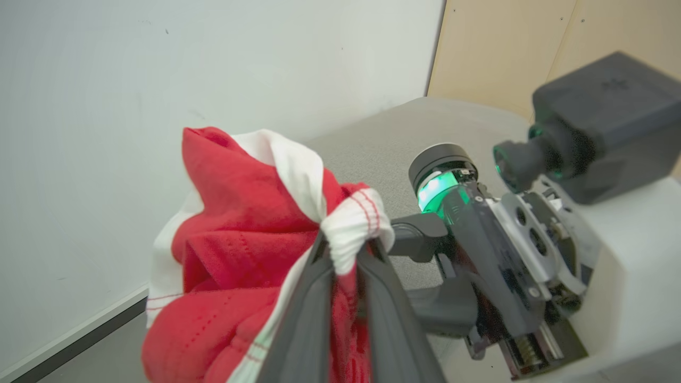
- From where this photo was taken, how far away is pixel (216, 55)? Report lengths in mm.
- 574 mm
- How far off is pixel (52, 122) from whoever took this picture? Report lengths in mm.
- 398 mm
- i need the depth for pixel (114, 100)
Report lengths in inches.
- 18.0 in
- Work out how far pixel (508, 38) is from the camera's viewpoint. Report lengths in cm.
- 120.4 cm
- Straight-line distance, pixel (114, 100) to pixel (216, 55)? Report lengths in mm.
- 229 mm
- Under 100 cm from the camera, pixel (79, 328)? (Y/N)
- Y
